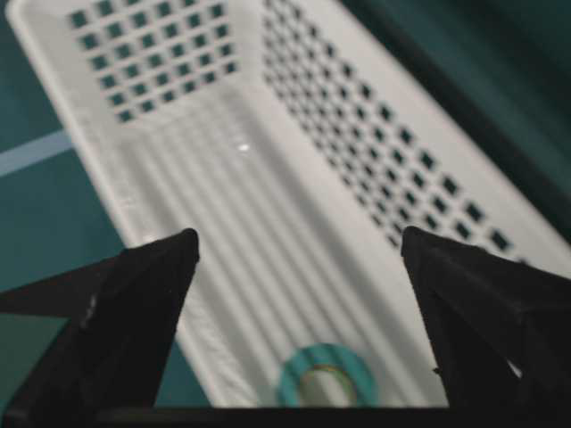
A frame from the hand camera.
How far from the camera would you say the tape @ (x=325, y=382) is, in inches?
The tape @ (x=325, y=382) sits about 12.4 in away.
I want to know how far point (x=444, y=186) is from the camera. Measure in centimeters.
Maybe 26.9 cm.
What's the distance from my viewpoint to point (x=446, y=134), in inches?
Somewhere near 9.5 in.
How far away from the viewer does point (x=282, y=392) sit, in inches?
Somewhere near 12.3 in.
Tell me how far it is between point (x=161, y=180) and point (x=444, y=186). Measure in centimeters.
It's about 18.8 cm.
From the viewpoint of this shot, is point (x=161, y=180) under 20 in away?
Yes
